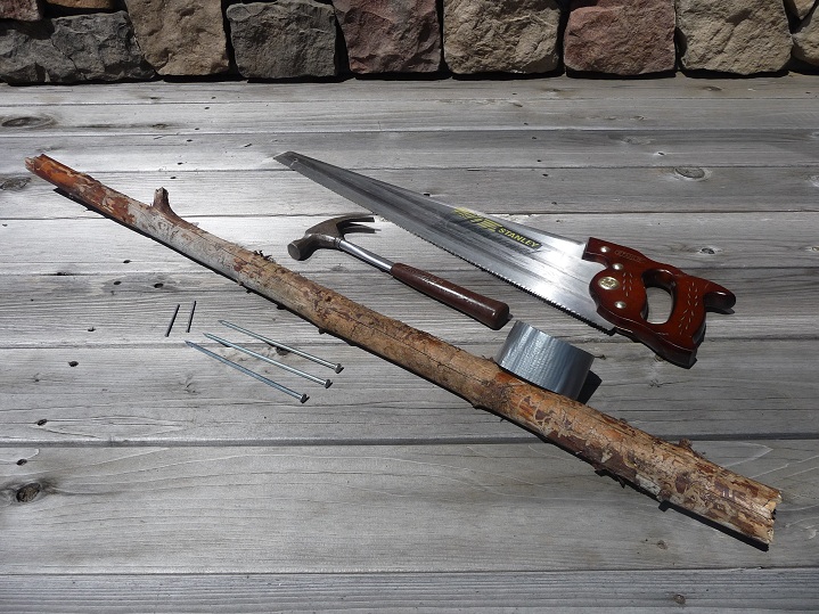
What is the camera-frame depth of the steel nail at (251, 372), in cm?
74.5
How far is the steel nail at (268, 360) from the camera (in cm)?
75.8
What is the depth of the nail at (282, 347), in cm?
77.6
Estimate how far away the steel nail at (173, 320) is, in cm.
81.1
